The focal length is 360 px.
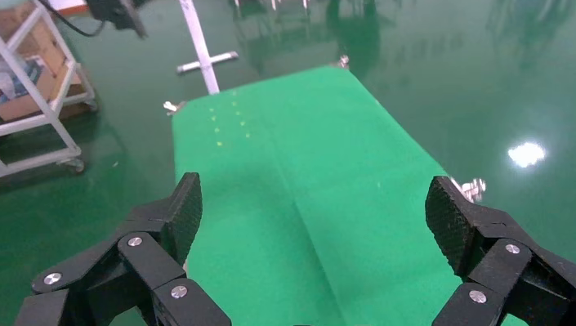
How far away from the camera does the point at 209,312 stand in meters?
0.076

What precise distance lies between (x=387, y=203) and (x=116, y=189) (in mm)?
1508

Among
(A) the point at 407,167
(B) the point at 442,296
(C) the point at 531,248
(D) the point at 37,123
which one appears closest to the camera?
(C) the point at 531,248

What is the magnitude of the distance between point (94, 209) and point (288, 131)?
4.072 ft

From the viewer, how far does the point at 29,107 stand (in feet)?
5.627

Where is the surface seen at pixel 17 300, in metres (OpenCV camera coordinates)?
(-1.080, 0.549, 1.425)

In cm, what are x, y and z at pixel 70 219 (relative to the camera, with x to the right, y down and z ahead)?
(-103.6, 26.9, 170.3)

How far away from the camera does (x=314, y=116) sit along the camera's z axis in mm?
985

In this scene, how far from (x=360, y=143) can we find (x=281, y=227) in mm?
295

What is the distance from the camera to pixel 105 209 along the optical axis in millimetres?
1701

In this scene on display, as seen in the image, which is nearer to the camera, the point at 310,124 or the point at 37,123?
the point at 310,124

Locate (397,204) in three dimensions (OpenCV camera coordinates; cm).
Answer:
(22.2, 8.4, 71.7)

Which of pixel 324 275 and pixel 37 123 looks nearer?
pixel 324 275

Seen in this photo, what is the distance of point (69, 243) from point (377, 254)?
1.493 metres

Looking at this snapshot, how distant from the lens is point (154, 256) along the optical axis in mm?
95

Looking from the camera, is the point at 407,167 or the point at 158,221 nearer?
the point at 158,221

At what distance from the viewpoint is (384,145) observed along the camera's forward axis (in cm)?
84.6

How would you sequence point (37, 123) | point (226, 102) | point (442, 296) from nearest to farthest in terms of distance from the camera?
1. point (442, 296)
2. point (226, 102)
3. point (37, 123)

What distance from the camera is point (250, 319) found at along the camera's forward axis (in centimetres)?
60.1

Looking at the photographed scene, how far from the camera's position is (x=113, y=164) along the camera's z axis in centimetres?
194.5

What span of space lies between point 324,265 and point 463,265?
1.813 ft

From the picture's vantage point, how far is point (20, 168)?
189.8cm

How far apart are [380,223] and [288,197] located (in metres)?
0.209
